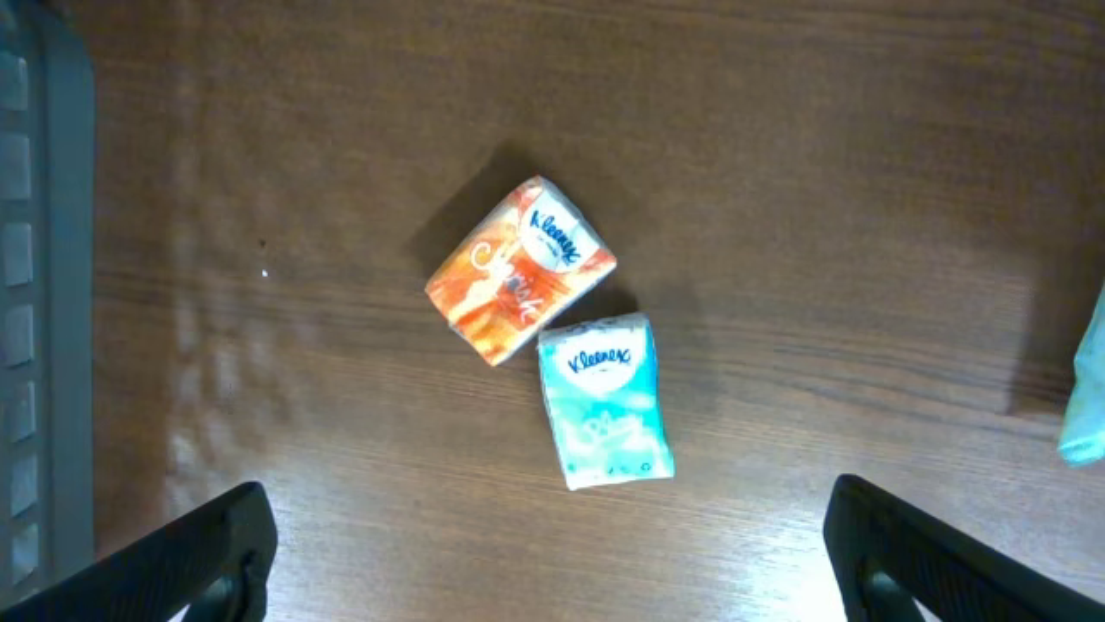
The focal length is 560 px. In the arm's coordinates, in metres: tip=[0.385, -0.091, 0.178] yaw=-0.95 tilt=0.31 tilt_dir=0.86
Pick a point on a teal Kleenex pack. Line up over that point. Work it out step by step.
Teal Kleenex pack: at (596, 355)
Going straight down, the gripper lands at: (579, 331)
Offset right in the picture ~ 0.007 m
Offset up in the picture ~ -0.010 m
Picture right, in the arm's axes = (cos(yaw), sin(yaw)) = (cos(-0.95), sin(-0.95)) = (0.582, -0.813)
Picture up, in the arm's axes = (-sin(yaw), cos(yaw)) = (0.813, 0.582)
Move = offset right * picture right + offset up * picture up = 0.007 * (0.582, -0.813) + (-0.010) * (0.813, 0.582) = (-0.004, -0.012) m
Goal = tip + move = (0.385, -0.091) + (-0.004, -0.012) = (0.381, -0.103) m
Length of the move = sqrt((-0.004)**2 + (-0.012)**2) = 0.013 m
Lined up already (within 0.02 m)? 0.013 < 0.02, so yes
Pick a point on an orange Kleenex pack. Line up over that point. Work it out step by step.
Orange Kleenex pack: at (530, 260)
Going straight down, the gripper lands at: (579, 331)
Offset right in the picture ~ -0.023 m
Offset up in the picture ~ 0.032 m
Picture right, in the arm's axes = (cos(yaw), sin(yaw)) = (cos(-0.95), sin(-0.95)) = (0.582, -0.813)
Picture up, in the arm's axes = (-sin(yaw), cos(yaw)) = (0.813, 0.582)
Move = offset right * picture right + offset up * picture up = -0.023 * (0.582, -0.813) + 0.032 * (0.813, 0.582) = (0.013, 0.037) m
Goal = tip + move = (0.385, -0.091) + (0.013, 0.037) = (0.398, -0.054) m
Length of the move = sqrt(0.013**2 + 0.037**2) = 0.039 m
Lined up already (within 0.02 m)? 0.039 >= 0.02, so no
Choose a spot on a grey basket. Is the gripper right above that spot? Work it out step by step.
Grey basket: at (47, 113)
Going straight down, the gripper lands at: (579, 331)
Offset right in the picture ~ -0.248 m
Offset up in the picture ~ 0.096 m
Picture right, in the arm's axes = (cos(yaw), sin(yaw)) = (cos(-0.95), sin(-0.95)) = (0.582, -0.813)
Picture up, in the arm's axes = (-sin(yaw), cos(yaw)) = (0.813, 0.582)
Move = offset right * picture right + offset up * picture up = -0.248 * (0.582, -0.813) + 0.096 * (0.813, 0.582) = (-0.066, 0.257) m
Goal = tip + move = (0.385, -0.091) + (-0.066, 0.257) = (0.319, 0.166) m
Length of the move = sqrt((-0.066)**2 + 0.257**2) = 0.265 m
Lined up (within 0.02 m)? 0.265 >= 0.02, so no
